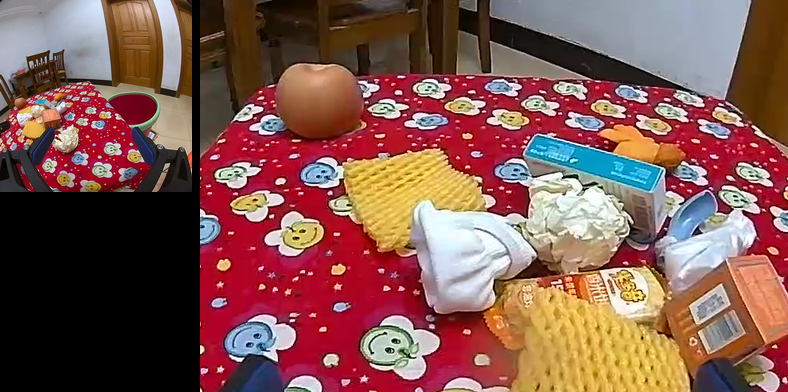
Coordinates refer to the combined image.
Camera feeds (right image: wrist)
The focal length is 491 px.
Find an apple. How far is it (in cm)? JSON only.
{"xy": [318, 100], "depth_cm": 37.6}
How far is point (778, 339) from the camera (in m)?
0.19
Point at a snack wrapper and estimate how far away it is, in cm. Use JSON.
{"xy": [600, 290], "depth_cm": 24.4}
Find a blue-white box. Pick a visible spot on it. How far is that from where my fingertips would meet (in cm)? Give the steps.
Where the fingertips would meet: at (491, 346), depth ≈ 13.1 cm
Blue-white box: at (596, 169), depth ≈ 28.4 cm
Ahead = object depth − fingertip depth = 28.4 − 13.1 = 15.3 cm
Right of the fingertips ≈ 6.2 cm
Down from the fingertips ≈ -6.4 cm
Total distance = √(ahead² + right² + down²) = √(15.3² + 6.2² + (-6.4)²) = 17.7 cm
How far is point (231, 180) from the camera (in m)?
0.34
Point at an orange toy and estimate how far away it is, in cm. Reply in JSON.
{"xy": [645, 146], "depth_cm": 36.4}
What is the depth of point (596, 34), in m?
1.97
